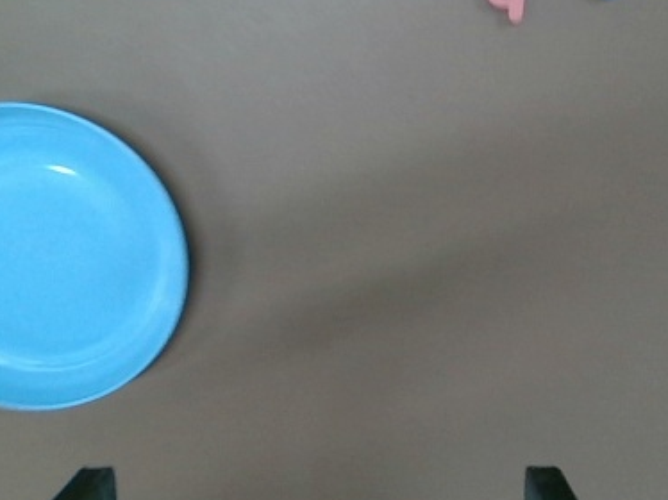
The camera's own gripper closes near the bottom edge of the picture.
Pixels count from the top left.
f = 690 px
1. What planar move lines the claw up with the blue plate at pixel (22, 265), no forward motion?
212 millimeters to the left, 9 millimeters up
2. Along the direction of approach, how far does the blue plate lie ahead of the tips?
281 millimeters
